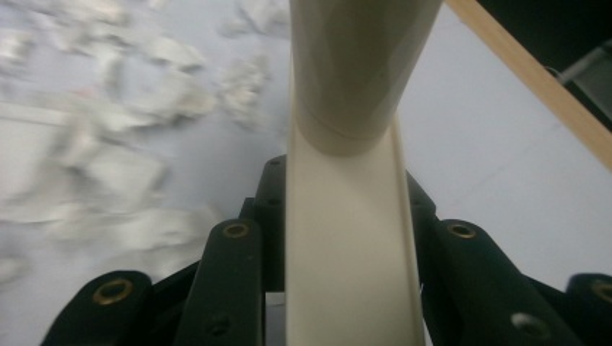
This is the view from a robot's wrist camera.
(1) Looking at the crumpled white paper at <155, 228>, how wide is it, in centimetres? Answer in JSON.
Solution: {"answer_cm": 1.6}
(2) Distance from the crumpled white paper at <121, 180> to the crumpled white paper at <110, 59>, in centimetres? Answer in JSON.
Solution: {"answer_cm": 6.8}
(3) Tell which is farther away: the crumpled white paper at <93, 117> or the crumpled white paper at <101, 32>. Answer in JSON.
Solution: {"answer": "crumpled white paper at <101, 32>"}
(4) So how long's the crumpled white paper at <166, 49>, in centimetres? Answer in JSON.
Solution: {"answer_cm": 3.0}
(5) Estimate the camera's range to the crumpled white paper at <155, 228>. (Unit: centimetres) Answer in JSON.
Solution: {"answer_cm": 12.5}
